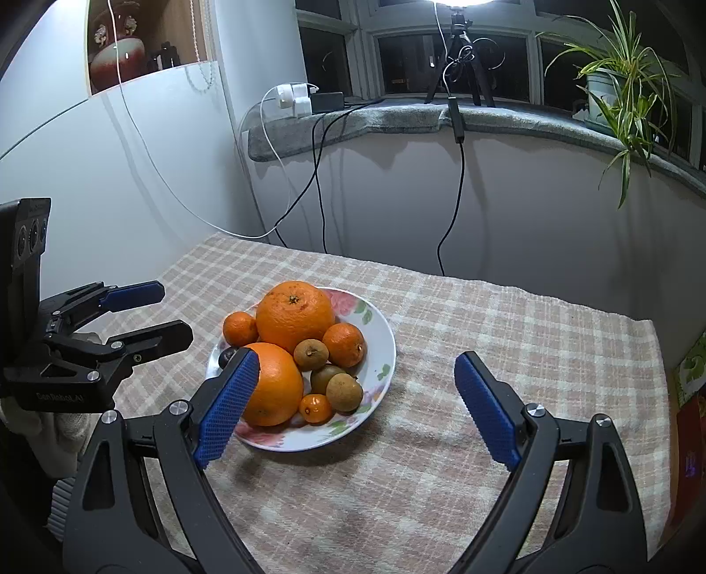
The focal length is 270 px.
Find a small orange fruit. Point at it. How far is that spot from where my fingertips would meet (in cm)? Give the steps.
Where the fingertips would meet: at (357, 354), depth ~ 12.9 cm
Small orange fruit: at (344, 341), depth ~ 22.1 cm
Ahead = object depth - fingertip depth = 22.1 - 12.9 = 9.2 cm
Right of the fingertips ~ -1.0 cm
Down from the fingertips ~ 1.5 cm
Total distance = sqrt(ahead**2 + right**2 + down**2) = sqrt(9.2**2 + (-1.0)**2 + 1.5**2) = 9.4 cm
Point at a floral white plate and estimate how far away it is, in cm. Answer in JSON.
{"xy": [295, 435], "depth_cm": 17.7}
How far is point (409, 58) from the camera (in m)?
0.856
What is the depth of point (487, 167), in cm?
35.2
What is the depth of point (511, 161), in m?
0.326
